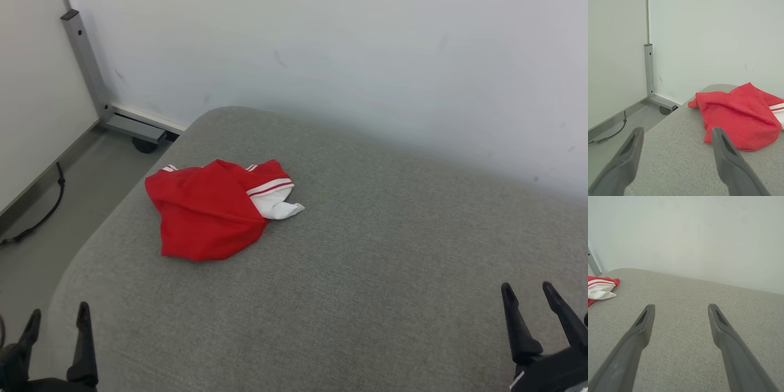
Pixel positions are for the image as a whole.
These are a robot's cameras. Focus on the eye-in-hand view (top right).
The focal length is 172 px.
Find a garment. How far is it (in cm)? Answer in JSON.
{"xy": [739, 116], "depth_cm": 31.0}
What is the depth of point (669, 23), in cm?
76.7
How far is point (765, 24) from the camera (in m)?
0.577
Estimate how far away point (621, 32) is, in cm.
69.6
